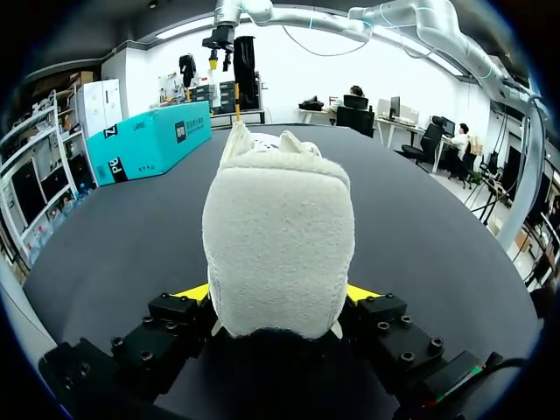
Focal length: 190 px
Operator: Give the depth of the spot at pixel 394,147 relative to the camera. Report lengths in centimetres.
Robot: 292.5 centimetres
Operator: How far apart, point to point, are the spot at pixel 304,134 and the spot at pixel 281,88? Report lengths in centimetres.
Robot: 250.0 centimetres
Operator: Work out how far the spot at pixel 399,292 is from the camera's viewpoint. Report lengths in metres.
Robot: 0.132 metres
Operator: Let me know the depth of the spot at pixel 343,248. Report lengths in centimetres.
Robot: 6.0 centimetres
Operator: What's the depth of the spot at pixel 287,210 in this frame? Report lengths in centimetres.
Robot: 5.8 centimetres
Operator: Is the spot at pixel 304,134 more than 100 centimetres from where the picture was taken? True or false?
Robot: false
